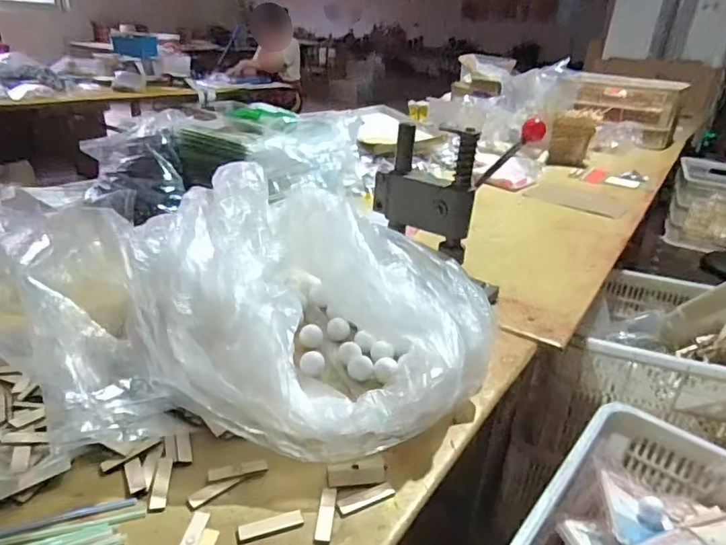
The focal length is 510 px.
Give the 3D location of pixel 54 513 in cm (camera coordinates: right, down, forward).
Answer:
(-29.1, 22.7, 48.1)

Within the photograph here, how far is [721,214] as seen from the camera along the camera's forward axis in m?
2.321

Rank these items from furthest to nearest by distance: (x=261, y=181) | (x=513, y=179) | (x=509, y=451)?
1. (x=513, y=179)
2. (x=509, y=451)
3. (x=261, y=181)

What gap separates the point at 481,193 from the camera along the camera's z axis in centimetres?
158.0

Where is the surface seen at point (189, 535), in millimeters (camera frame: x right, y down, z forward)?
(-159, 241, 468)

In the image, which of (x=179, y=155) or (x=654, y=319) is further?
(x=654, y=319)

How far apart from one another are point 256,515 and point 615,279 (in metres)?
1.156

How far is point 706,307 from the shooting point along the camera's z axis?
1.269 metres

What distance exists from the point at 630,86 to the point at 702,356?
153.7 cm

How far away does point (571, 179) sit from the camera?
5.694ft

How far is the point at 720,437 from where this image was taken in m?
1.052

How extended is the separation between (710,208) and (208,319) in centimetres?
259.5

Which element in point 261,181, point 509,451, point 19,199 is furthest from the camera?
point 509,451

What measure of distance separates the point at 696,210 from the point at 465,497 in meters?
1.949

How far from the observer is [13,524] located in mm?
470

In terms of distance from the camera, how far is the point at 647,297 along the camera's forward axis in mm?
1321

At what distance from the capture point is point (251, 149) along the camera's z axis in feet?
3.645

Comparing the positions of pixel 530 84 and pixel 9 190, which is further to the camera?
pixel 530 84

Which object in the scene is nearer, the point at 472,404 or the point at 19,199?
the point at 472,404

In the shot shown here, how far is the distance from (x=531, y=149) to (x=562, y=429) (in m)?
1.089

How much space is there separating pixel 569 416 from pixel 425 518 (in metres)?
0.393

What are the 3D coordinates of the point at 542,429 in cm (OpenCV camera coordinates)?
(41.5, 36.2, 117.7)

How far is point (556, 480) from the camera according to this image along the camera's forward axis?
2.260 ft
